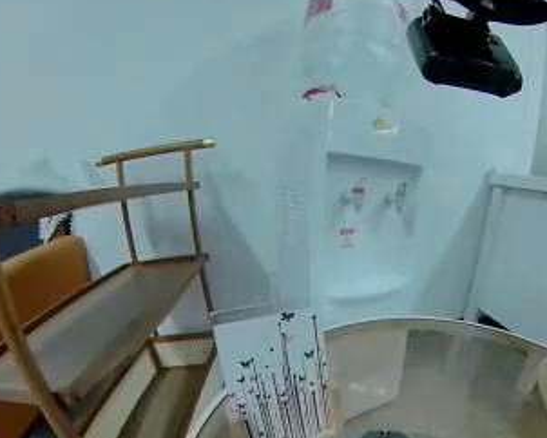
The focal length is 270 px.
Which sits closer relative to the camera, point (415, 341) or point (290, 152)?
point (415, 341)

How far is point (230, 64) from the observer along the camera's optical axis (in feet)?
3.171

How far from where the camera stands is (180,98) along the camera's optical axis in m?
0.993

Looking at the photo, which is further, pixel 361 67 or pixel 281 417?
pixel 361 67

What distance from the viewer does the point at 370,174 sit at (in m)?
0.569

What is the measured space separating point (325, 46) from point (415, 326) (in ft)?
2.079

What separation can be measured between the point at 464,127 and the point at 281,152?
75.6 cm

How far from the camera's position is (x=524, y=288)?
2.270 feet

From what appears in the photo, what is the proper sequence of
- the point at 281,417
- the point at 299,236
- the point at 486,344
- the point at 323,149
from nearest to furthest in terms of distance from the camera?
the point at 281,417
the point at 486,344
the point at 323,149
the point at 299,236

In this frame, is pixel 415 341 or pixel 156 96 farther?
pixel 156 96

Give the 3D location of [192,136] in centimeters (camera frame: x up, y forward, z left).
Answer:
(28.5, 101.1, 28.2)

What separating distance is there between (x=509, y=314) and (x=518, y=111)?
906 mm

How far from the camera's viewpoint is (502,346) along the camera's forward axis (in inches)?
12.91

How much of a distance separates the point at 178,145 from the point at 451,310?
1.280m

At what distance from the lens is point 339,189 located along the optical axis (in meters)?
0.567

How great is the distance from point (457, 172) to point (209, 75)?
3.209ft

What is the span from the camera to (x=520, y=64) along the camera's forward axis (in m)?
0.851

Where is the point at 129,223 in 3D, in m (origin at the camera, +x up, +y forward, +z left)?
(0.001, 0.987, 0.498)

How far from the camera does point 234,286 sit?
3.530 feet

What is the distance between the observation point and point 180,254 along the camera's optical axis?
1074mm

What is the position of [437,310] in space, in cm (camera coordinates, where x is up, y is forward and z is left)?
(-39.8, 102.8, -72.6)

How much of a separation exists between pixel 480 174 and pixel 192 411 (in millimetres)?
1390

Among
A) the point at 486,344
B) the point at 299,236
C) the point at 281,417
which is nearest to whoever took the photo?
the point at 281,417
